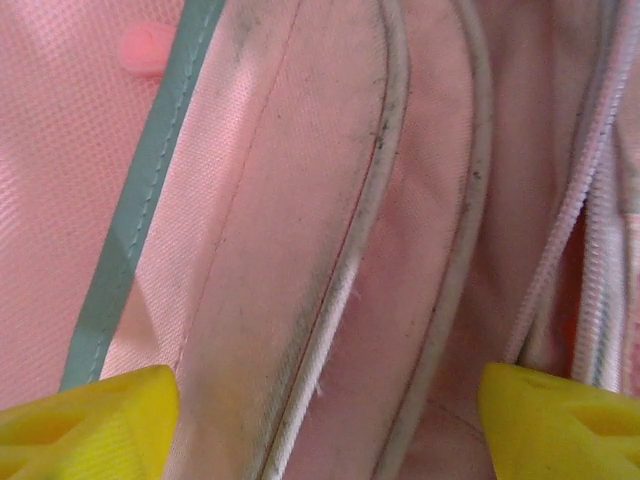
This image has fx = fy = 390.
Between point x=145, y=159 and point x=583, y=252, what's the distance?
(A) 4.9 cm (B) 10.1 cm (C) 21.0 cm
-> (B) 10.1 cm
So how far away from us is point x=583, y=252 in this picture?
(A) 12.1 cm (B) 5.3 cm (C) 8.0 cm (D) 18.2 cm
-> (C) 8.0 cm
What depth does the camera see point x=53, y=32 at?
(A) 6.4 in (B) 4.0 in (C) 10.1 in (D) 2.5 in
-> (B) 4.0 in
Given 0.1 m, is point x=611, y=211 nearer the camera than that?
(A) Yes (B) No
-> (A) Yes
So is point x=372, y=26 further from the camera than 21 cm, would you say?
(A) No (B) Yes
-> (A) No
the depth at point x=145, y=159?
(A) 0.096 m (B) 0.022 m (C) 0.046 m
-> (A) 0.096 m
